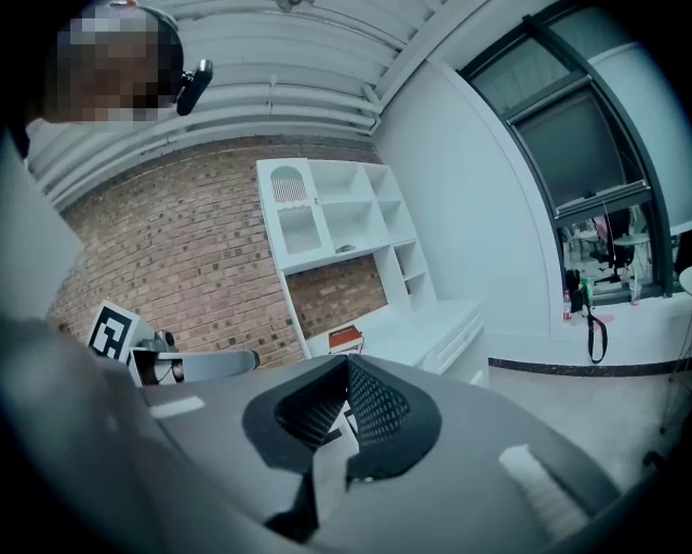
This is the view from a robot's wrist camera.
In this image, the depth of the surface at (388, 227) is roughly 1336 millimeters.
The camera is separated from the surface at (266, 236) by 1000 millimeters.
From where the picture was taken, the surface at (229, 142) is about 947 millimeters away.
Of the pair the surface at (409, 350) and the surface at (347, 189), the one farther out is the surface at (347, 189).
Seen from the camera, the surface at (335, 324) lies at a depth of 1106 millimeters.
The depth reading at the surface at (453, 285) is 1242 millimeters.
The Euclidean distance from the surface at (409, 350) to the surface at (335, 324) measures 584 millimeters.
